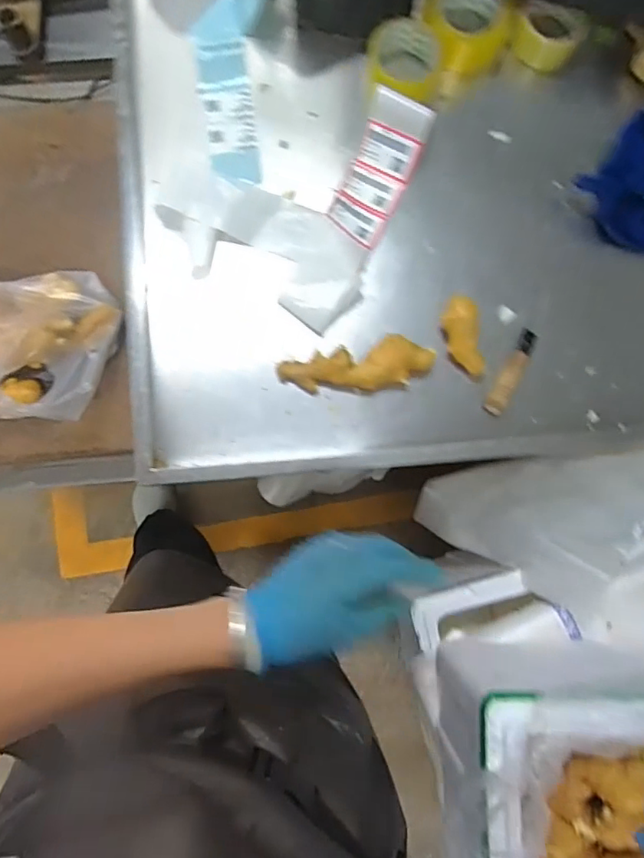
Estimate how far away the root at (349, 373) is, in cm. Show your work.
Opposite edges: (284, 383), (425, 348)
True size ~ 17.0 cm
Size in pixels = sqrt((425 - 284)**2 + (383 - 348)**2) = 145 px
Focal length ~ 530 px
Depth = focal length * true size / size in pixels = 530 * 17.0 / 145 = 62.1 cm
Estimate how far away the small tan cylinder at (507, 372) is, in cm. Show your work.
Opposite edges: (533, 332), (489, 414)
True size ~ 11.1 cm
Size in pixels = sqrt((533 - 489)**2 + (414 - 332)**2) = 93 px
Depth = focal length * true size / size in pixels = 530 * 11.1 / 93 = 63.3 cm
